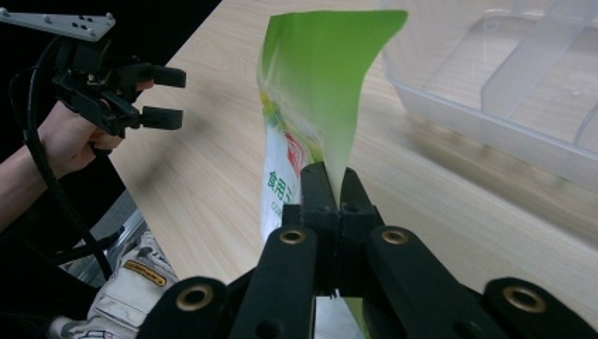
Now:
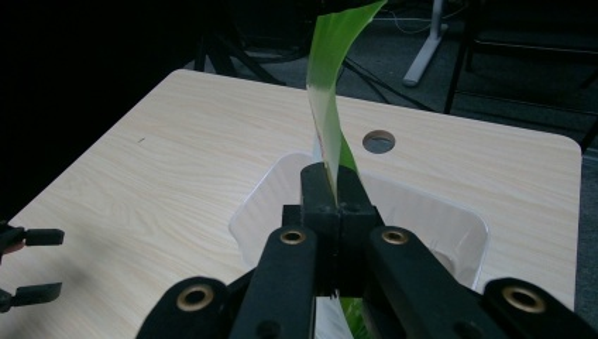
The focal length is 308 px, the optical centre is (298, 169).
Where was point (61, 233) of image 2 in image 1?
[183, 75]
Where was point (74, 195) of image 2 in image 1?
[196, 57]
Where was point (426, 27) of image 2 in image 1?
out of view
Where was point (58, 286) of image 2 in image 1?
[180, 113]
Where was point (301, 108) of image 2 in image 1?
out of view
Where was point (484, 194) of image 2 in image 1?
out of view
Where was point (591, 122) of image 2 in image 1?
out of view
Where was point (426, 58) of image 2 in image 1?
out of view
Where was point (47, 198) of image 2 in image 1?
[175, 62]
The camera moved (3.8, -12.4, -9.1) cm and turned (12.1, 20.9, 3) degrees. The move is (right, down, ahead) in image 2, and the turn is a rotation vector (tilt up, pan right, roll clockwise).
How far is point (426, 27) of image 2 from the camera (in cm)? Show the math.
Same point in image 1: out of view, so can't triangulate
Depth ≈ 175.6 cm
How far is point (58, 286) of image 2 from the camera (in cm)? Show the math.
Same point in image 1: (180, 113)
Lens distortion: small
Corrected for the turn = (180, 113) rotated by (-12.1, -20.9, -3) degrees = (24, 185)
Shift in y = 185 - 286 = -101 px
Pixels from centre = 185 - 169 = 16 px
Depth = (focal length * move down - pixels from centre * move ahead) / shift = (308 * (-12.4) - 16 * (-9.1)) / (-101) = (-3819.2 - (-145.6)) / (-101) = -3673.6 / (-101) = 36.4 cm
